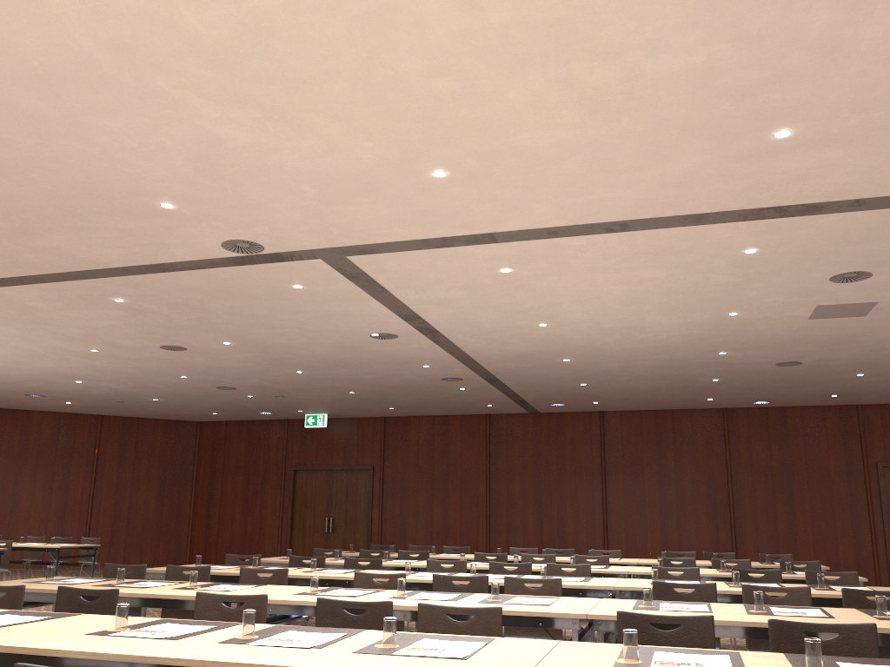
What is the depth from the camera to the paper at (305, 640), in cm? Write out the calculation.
Edges: (252, 644), (347, 634)
True size across the view ≈ 41.3 cm
Size in pixels = √((347 - 252)² + (644 - 634)²) = 96 px
Focal length ≈ 770 px
Distance = focal length · true size / size in pixels = 770 · 41.3 / 96 = 331.3 cm
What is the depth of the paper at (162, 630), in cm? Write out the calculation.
Edges: (109, 634), (215, 626)
True size across the view ≈ 48.3 cm
Size in pixels = √((215 - 109)² + (634 - 626)²) = 106 px
Distance = focal length · true size / size in pixels = 770 · 48.3 / 106 = 350.9 cm
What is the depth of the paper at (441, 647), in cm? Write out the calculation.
Edges: (394, 652), (488, 642)
True size across the view ≈ 38.4 cm
Size in pixels = √((488 - 394)² + (652 - 642)²) = 95 px
Distance = focal length · true size / size in pixels = 770 · 38.4 / 95 = 311.2 cm
